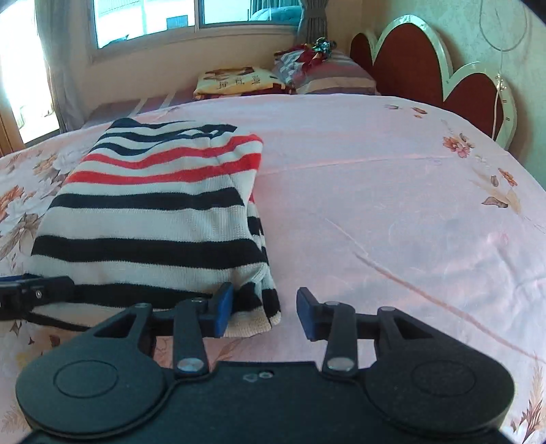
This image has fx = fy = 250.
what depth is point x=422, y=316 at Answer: Approximately 16 cm.
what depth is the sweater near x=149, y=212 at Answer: Approximately 18 cm.
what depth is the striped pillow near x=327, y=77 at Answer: Approximately 105 cm.
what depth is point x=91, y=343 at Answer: Approximately 6 cm.
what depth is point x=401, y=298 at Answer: Approximately 17 cm.
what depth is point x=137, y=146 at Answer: Approximately 26 cm.
